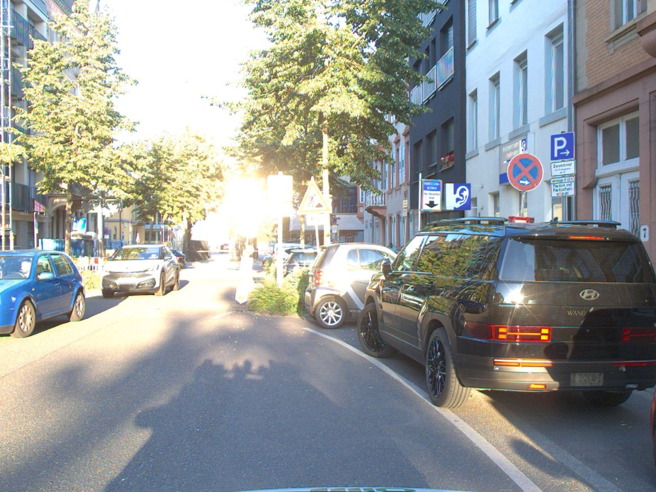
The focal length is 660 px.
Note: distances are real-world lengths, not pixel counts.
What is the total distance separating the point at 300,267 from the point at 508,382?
48.0 feet

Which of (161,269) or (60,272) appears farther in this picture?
(161,269)

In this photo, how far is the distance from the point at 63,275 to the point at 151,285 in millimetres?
7950

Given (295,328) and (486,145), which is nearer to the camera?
(295,328)

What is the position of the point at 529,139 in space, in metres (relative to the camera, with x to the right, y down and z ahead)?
(5.13, -2.59, 16.85)

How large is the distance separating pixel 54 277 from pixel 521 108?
1284 centimetres

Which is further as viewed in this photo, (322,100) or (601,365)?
(322,100)

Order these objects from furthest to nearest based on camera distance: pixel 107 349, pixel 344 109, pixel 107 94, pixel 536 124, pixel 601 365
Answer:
pixel 107 94 → pixel 536 124 → pixel 344 109 → pixel 107 349 → pixel 601 365

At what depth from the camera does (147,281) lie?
20276 mm

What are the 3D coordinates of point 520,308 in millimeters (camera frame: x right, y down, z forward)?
(1551, 484, 5336)

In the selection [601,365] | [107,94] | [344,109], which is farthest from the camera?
[107,94]

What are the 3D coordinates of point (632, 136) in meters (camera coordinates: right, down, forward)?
(5.93, -2.04, 12.92)

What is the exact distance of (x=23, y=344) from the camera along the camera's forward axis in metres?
10.3

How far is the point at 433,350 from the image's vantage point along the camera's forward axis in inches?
262

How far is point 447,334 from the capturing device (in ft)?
20.6

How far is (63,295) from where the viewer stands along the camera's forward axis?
1234 centimetres

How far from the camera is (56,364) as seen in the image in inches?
330

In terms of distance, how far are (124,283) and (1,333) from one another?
32.1 ft

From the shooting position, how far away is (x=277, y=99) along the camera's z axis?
59.7 ft

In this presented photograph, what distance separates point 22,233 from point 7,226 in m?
1.70

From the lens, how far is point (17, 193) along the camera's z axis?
35.1 meters

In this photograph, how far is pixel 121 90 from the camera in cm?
2409

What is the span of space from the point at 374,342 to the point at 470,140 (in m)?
15.0
